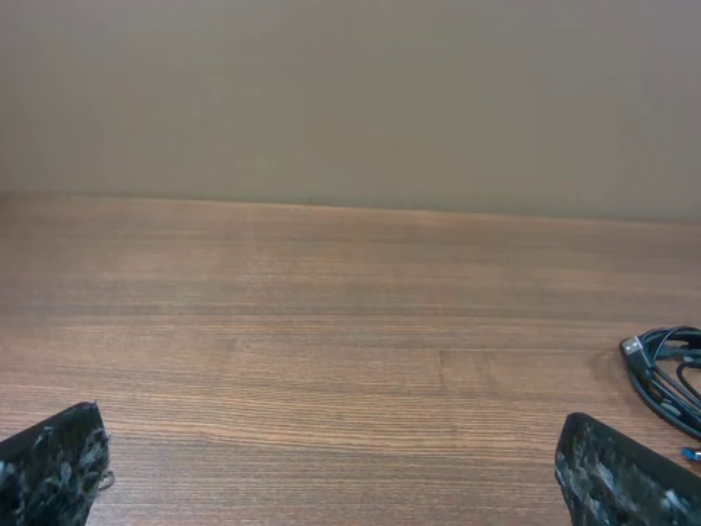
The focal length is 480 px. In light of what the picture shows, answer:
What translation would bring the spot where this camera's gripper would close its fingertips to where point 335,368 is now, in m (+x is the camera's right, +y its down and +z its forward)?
(-0.008, 0.046, 0.261)

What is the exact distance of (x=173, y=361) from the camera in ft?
1.155

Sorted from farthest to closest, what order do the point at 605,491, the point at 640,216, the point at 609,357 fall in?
the point at 640,216 → the point at 609,357 → the point at 605,491

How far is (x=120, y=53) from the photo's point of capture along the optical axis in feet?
1.782

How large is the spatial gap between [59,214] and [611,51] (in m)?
0.675

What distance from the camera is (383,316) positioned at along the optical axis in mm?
417

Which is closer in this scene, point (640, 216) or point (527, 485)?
point (527, 485)

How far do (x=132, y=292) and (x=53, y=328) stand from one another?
7.0 cm

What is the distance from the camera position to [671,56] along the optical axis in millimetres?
543

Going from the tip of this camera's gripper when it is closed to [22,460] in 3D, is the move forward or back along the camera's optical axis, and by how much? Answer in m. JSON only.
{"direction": "back", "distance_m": 0.026}

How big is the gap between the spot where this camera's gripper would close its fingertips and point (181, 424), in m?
0.243

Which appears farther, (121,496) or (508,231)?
(508,231)

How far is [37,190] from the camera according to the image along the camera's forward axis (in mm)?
621

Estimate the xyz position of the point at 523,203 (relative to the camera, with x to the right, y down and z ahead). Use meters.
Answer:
(0.229, -0.078, 0.633)

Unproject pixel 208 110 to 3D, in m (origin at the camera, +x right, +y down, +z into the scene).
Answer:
(-0.175, -0.187, 0.576)

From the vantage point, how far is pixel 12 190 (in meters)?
0.624

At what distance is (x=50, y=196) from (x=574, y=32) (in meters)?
0.670

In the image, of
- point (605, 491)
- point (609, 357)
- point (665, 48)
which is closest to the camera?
point (605, 491)

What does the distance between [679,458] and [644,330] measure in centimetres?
14.3

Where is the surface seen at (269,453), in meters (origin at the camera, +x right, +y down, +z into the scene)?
(-0.050, 0.116, 0.287)

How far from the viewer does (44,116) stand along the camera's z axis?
578mm

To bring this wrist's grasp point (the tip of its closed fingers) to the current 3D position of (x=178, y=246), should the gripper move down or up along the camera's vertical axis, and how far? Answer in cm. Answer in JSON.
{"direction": "up", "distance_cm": 5.2}

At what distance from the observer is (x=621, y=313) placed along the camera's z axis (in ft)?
1.446

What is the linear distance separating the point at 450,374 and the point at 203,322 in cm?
20.5

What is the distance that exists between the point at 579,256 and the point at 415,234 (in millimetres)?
183

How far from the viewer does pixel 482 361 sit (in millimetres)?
372

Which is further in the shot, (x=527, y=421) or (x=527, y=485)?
(x=527, y=421)
